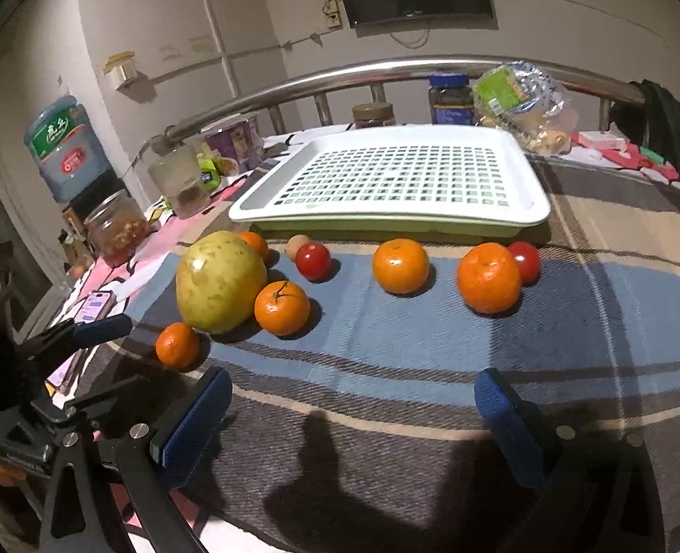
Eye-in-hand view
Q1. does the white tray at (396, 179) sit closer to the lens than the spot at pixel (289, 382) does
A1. No.

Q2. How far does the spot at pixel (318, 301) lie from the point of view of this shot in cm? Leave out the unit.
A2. 21.9

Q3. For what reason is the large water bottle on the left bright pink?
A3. It is blue, not pink.

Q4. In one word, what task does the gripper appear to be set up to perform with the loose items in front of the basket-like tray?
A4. Sorting

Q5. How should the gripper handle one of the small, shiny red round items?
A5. Grip it gently to avoid crushing it.

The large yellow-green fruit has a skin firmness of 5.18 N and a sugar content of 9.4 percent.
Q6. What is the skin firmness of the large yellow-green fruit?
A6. The skin firmness of the large yellow-green fruit is 5.18 N.

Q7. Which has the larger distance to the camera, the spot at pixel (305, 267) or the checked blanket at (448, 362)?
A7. spot at pixel (305, 267)

